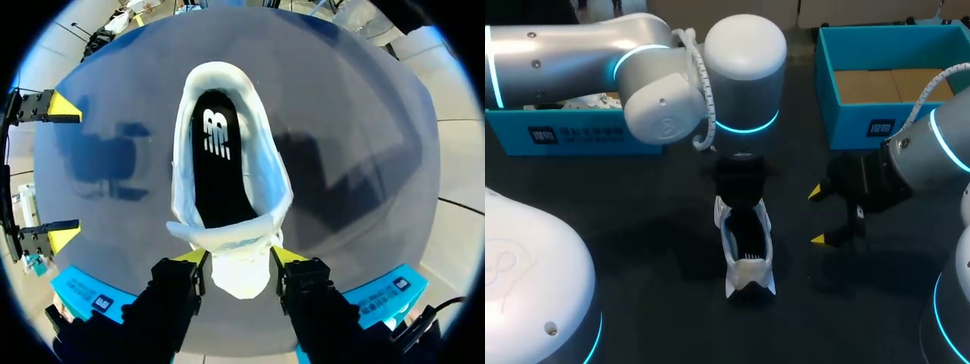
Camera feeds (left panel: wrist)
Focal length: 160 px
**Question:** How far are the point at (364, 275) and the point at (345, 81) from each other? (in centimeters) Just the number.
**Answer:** 42.7

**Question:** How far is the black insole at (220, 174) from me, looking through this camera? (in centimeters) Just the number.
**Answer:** 18.0

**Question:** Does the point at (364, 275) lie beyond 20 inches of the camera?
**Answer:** no

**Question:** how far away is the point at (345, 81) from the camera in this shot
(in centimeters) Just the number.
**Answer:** 19.7

